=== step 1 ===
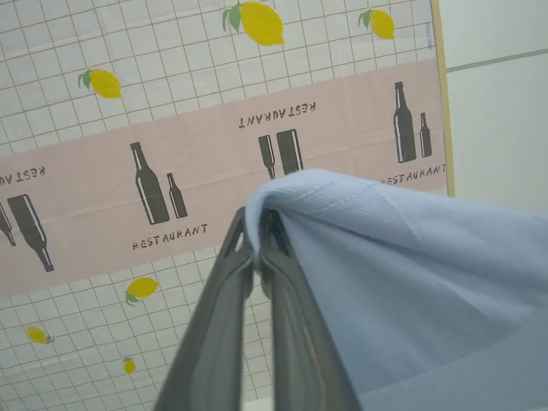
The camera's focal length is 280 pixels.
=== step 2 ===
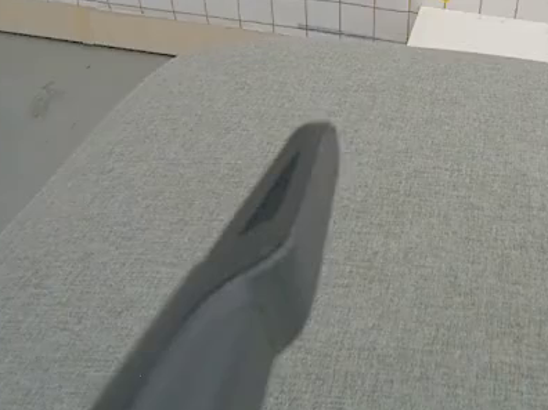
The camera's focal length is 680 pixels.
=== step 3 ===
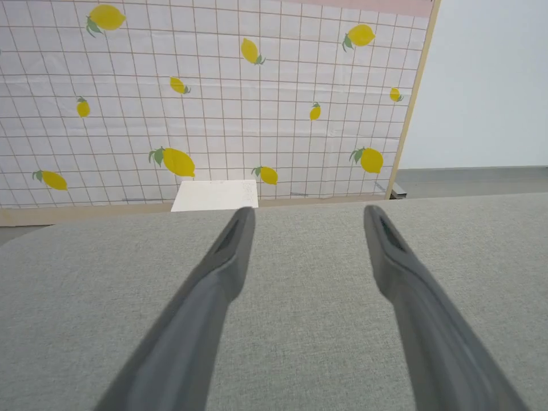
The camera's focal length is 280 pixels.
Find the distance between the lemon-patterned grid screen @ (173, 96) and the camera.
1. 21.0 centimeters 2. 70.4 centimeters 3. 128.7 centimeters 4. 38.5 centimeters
2
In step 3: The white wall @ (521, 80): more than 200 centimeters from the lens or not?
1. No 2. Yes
1
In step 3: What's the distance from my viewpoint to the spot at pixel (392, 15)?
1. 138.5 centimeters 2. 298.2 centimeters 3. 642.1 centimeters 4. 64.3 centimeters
4
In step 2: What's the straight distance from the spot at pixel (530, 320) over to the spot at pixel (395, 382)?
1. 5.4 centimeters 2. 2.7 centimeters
1
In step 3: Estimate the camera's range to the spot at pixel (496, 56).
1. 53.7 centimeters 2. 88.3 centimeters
2
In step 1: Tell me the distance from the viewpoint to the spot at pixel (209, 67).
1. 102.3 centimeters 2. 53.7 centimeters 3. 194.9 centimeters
2
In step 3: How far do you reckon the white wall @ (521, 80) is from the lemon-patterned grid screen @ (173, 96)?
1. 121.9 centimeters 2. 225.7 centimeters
1
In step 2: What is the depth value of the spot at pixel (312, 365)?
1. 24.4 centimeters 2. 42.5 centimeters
1
